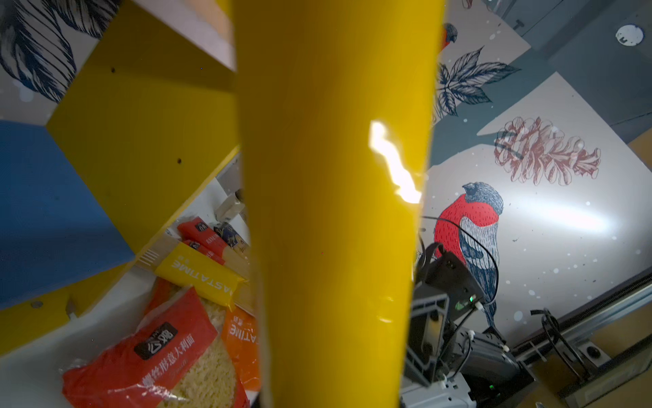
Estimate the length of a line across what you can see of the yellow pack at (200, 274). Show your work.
Physical size ≈ 14.0 cm
Endpoints: (166, 257), (235, 291)
Size in pixels = √((235 − 166)² + (291 − 257)²) = 77 px
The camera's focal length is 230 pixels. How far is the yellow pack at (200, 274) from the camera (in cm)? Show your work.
Depth = focal length × physical size ÷ size in pixels = 230 × 14.0 ÷ 77 = 41.8 cm
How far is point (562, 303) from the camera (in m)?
0.61
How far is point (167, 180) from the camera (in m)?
0.27
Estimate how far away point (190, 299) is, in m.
0.38
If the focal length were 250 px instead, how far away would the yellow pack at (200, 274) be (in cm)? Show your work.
Depth = focal length × physical size ÷ size in pixels = 250 × 14.0 ÷ 77 = 45.5 cm
